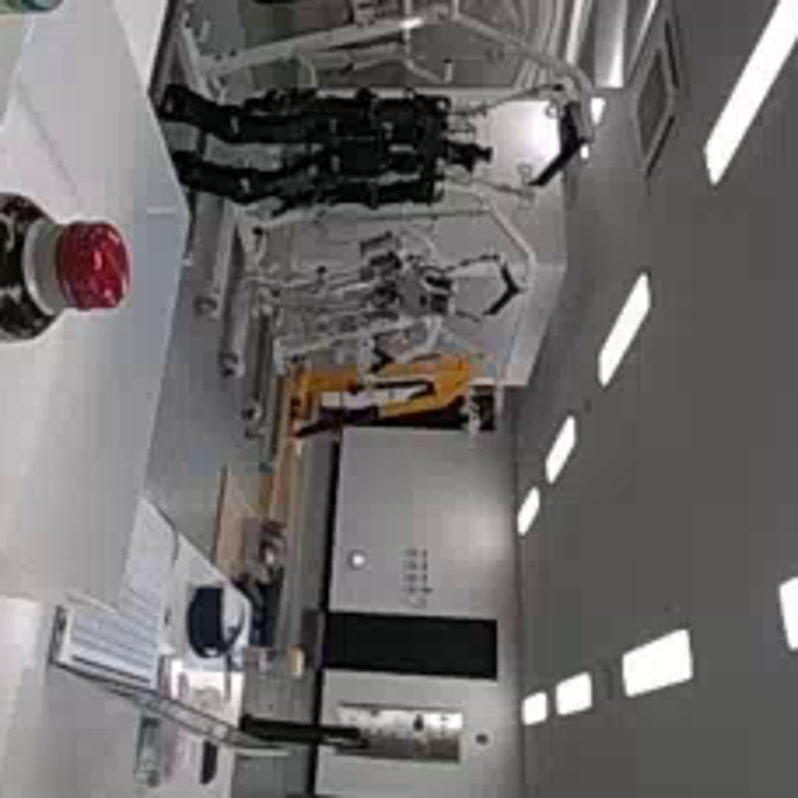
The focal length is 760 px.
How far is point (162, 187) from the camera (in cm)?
61.6
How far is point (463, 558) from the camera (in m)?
8.881
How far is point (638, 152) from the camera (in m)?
5.464
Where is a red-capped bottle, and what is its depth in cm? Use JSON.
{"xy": [40, 267], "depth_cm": 36.9}
